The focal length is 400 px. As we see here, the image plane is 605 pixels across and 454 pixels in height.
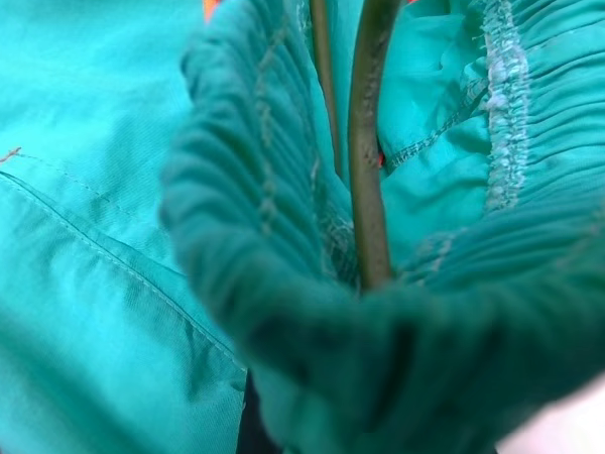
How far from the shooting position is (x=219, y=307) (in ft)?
0.20

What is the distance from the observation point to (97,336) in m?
0.10

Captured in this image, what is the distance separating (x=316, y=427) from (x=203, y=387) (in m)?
0.06

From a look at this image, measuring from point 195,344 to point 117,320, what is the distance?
2.2 cm

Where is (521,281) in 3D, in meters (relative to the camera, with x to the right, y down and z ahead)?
(0.043, 0.011, 0.080)

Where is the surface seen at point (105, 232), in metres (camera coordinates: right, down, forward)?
(-0.058, 0.002, 0.116)

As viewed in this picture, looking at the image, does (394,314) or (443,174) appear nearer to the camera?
(394,314)

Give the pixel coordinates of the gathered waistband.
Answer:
(268, 198)

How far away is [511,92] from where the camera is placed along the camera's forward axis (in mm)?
87

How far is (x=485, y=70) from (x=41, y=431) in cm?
13.4

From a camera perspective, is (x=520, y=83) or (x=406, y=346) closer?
(x=406, y=346)

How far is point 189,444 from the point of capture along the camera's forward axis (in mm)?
96

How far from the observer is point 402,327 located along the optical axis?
6.4 cm

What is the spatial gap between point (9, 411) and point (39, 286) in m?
0.03

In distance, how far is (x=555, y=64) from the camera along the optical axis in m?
0.08

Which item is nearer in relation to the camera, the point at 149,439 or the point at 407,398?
the point at 407,398

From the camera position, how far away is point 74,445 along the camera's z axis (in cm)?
9.3

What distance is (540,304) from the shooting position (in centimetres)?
7.6
